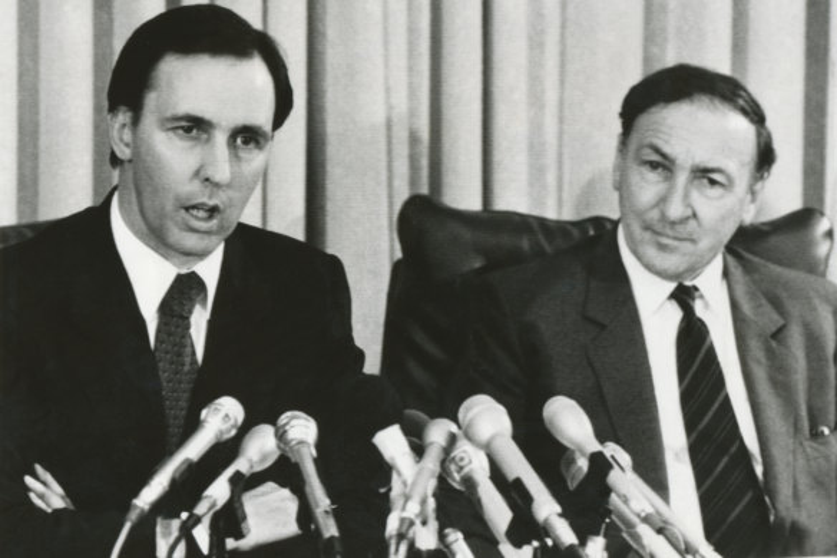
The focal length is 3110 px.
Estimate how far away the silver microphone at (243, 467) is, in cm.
266.7
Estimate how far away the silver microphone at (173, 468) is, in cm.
265.1
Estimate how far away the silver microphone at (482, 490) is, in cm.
267.5
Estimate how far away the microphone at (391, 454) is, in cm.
268.5
